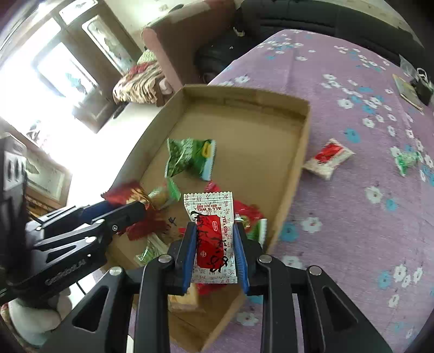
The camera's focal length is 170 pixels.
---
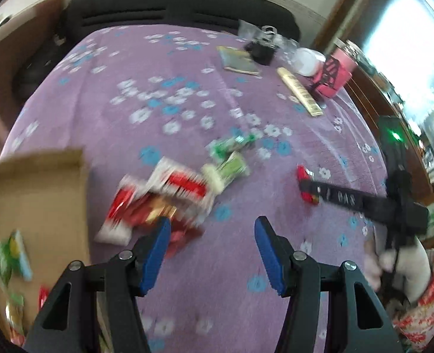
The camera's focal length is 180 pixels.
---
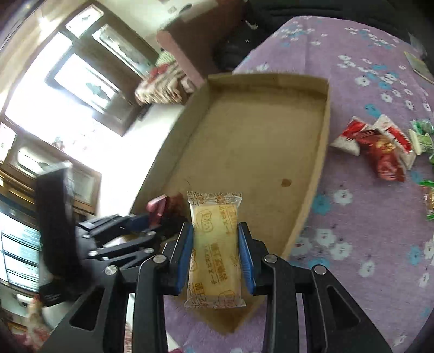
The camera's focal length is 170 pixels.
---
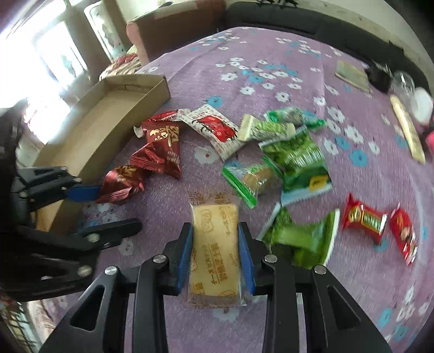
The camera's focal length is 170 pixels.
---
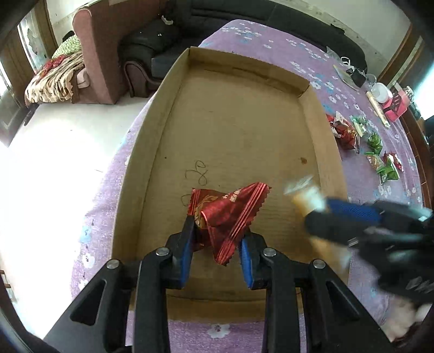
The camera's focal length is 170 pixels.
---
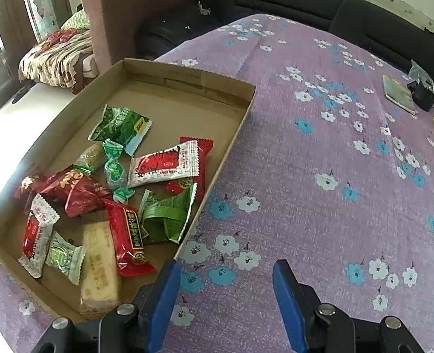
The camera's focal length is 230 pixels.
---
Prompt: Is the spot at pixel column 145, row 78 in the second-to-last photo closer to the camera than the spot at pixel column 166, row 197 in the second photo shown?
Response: no

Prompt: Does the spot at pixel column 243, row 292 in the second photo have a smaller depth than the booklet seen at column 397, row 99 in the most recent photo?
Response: yes

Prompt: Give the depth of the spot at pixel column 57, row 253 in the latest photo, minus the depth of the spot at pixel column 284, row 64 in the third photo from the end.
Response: -2.9 inches

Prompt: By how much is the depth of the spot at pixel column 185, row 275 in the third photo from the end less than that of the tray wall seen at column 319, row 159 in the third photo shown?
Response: 2.1 inches

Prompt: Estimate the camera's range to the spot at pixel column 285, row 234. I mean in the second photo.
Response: 8.0 inches

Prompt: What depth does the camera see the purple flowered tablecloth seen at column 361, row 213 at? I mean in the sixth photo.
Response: 8.4 inches

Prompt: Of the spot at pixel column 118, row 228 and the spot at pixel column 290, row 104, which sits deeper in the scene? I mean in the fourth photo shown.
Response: the spot at pixel column 290, row 104

